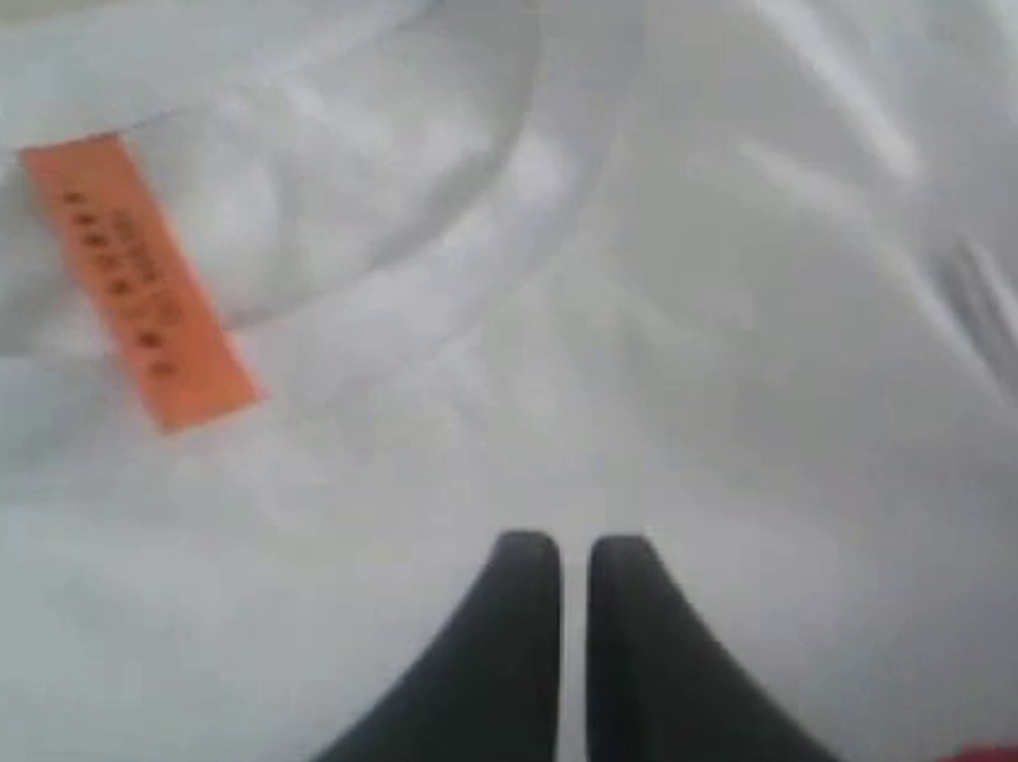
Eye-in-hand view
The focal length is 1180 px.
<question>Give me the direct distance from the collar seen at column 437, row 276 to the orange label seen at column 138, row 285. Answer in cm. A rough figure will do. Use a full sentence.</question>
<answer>Measured in 3D, the distance from the collar to the orange label is 4 cm.</answer>
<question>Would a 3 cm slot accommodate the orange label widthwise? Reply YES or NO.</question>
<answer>YES.</answer>
